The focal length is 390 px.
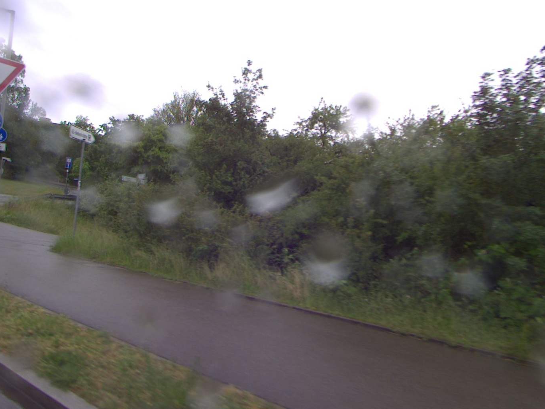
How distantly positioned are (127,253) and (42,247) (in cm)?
282

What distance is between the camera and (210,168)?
12.7 m

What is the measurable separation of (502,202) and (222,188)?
7283 mm

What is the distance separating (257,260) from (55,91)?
5474mm

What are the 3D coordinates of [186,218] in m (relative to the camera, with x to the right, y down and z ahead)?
(-2.08, 0.33, 9.33)

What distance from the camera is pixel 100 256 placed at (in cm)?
962

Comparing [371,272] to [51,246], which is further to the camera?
[51,246]

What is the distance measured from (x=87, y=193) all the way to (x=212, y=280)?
18.4 m

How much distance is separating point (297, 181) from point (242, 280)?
629cm

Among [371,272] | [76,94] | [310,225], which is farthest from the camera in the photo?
[310,225]

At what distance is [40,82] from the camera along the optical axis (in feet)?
20.7

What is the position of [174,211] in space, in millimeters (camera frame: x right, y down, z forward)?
(-2535, 174, 10037)

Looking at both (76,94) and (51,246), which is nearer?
(76,94)

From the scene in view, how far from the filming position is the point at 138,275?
8.64m

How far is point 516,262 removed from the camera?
6.09 meters

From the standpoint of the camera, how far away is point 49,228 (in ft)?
58.2

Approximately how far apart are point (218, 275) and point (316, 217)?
3636mm

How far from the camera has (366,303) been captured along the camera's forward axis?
6.89 metres

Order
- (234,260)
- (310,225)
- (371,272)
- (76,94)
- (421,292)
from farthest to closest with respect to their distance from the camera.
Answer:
1. (310,225)
2. (234,260)
3. (371,272)
4. (421,292)
5. (76,94)

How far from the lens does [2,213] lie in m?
16.0

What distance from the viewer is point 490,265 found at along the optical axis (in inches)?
289

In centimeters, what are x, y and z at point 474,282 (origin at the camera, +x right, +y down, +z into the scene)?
(340, 128, 677)

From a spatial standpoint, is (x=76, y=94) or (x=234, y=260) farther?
(x=234, y=260)
